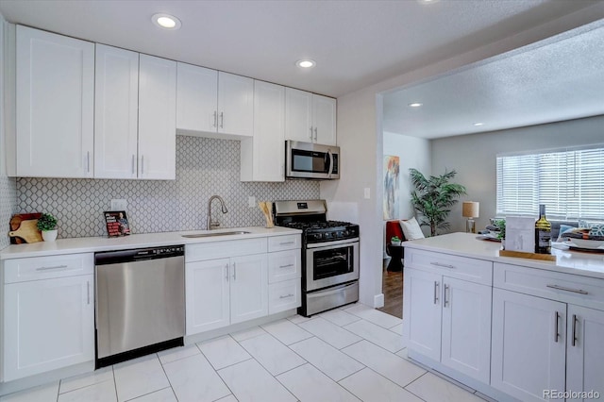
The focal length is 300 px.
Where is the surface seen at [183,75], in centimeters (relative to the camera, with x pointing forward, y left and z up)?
(279, 109, 116)

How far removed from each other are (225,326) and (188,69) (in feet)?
7.77

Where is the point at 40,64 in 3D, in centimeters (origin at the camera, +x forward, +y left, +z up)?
(223, 192, 100)

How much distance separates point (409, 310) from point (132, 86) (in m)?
2.91

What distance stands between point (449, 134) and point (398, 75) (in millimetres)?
3922

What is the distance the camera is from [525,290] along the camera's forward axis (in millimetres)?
1757

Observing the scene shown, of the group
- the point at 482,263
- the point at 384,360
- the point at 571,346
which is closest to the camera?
the point at 571,346

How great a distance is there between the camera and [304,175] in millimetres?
3514

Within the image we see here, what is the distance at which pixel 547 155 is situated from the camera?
5.32 metres

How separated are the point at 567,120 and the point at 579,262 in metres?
4.75

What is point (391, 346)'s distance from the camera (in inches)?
102

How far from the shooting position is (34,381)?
6.67ft

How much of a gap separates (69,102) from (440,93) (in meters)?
3.84

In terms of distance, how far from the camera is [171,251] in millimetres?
2453

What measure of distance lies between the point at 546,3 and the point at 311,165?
235 centimetres

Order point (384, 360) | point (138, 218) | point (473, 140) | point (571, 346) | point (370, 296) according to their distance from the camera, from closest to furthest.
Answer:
point (571, 346), point (384, 360), point (138, 218), point (370, 296), point (473, 140)

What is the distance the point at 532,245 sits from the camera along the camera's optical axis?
186cm

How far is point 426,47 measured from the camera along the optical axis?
2.49m

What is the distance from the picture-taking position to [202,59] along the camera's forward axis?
275 cm

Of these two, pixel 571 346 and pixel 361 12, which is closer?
pixel 571 346

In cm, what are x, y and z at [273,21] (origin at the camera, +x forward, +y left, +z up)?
(212, 20, 125)

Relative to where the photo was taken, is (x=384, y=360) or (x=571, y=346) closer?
(x=571, y=346)

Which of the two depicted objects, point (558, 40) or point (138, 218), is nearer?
point (558, 40)
